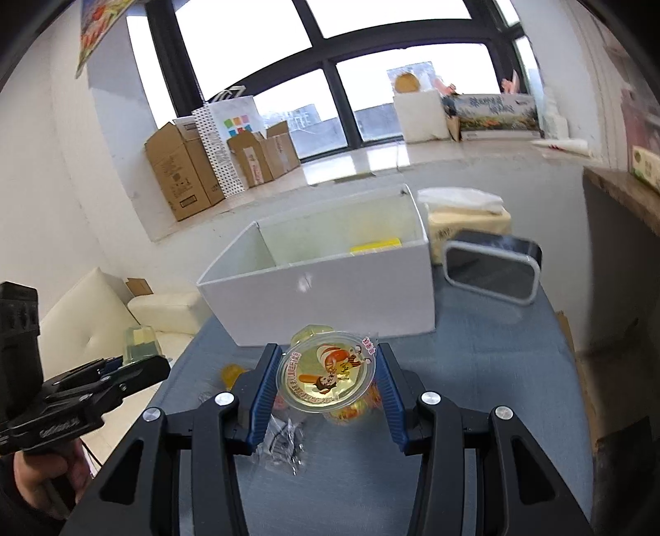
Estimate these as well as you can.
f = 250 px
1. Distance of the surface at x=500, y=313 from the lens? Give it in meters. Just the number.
0.256
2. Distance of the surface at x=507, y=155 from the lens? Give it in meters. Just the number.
0.370
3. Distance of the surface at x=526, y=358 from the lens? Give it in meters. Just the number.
0.195
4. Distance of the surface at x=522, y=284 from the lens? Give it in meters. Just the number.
0.236
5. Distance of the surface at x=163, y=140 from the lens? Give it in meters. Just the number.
0.694
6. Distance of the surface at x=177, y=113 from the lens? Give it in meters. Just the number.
0.922
